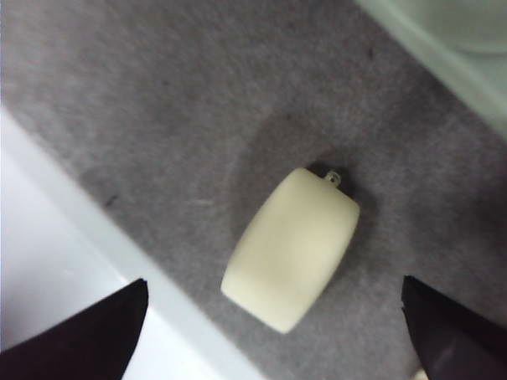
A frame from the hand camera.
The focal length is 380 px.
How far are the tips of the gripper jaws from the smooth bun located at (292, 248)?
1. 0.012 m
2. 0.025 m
2.
